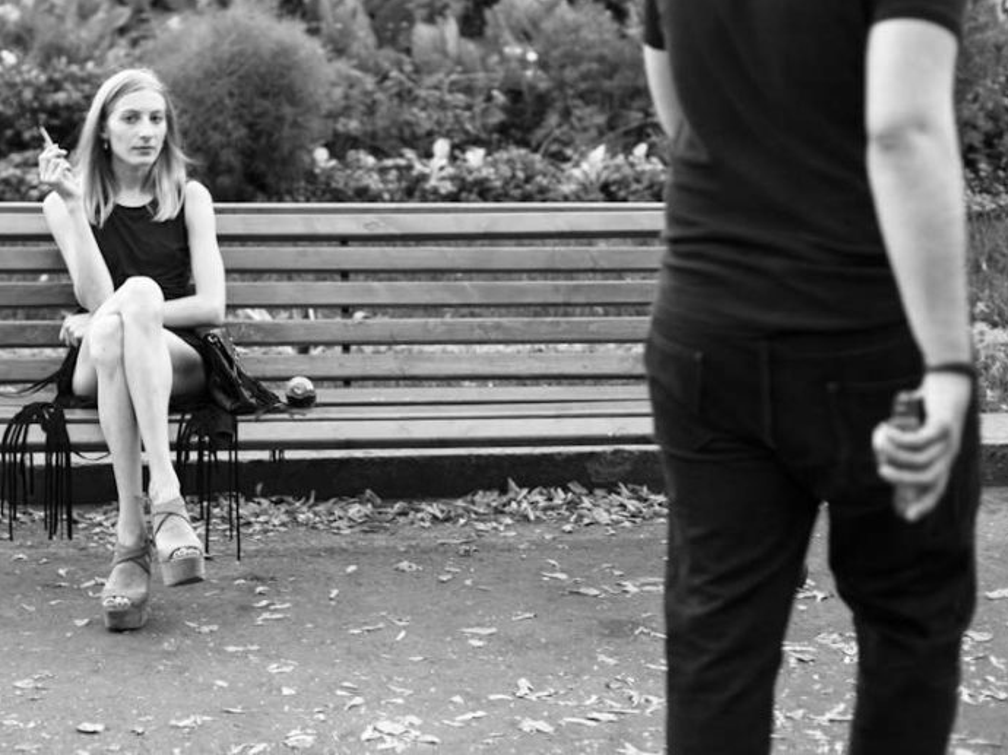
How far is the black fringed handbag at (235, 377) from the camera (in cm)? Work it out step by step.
Opposite edges: (202, 333), (270, 412)
Actual span: about 28.3 cm
Span in the image = sqrt((270 - 202)^2 + (412 - 333)^2) = 104 px
Focal length: about 2020 px
Depth = focal length * actual span / span in the image = 2020 * 28.3 / 104 = 549.7 cm
